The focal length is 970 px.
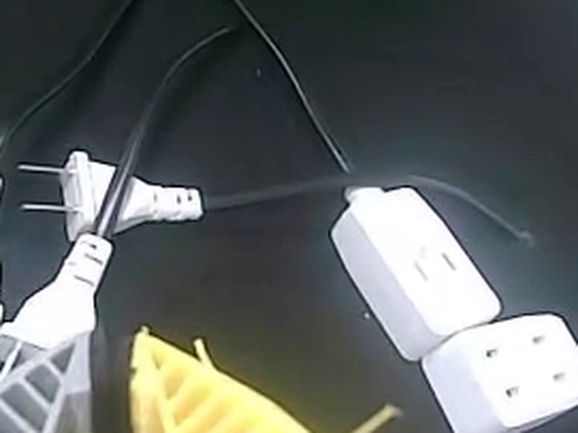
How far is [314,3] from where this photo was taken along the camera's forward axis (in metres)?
0.373

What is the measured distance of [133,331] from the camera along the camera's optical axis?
0.252 metres

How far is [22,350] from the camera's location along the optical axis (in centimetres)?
22.7

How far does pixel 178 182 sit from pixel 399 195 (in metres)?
0.068

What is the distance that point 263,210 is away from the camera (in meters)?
0.298

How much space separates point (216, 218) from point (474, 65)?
155mm

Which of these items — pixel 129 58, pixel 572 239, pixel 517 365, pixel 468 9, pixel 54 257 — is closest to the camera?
pixel 54 257

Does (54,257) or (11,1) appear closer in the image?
(54,257)

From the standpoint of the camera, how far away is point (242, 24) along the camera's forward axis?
0.346 metres

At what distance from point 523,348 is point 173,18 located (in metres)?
0.157

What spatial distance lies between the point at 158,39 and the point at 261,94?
0.039m

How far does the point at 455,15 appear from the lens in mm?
409

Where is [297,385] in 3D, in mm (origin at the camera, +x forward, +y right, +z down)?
(266, 2, 46)

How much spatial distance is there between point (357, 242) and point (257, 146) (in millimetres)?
48

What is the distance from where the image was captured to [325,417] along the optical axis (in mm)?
264

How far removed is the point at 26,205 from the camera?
25.6 cm

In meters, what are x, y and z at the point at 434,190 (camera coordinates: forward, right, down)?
(0.339, 0.050, -0.009)

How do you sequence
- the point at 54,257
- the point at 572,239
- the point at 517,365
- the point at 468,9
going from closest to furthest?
the point at 54,257
the point at 517,365
the point at 572,239
the point at 468,9

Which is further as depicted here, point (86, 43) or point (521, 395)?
point (86, 43)

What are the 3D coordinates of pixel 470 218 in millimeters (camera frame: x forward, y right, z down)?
(339, 62, 1)

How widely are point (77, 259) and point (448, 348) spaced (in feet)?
0.350

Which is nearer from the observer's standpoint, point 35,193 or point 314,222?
point 35,193

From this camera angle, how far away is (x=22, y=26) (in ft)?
0.975
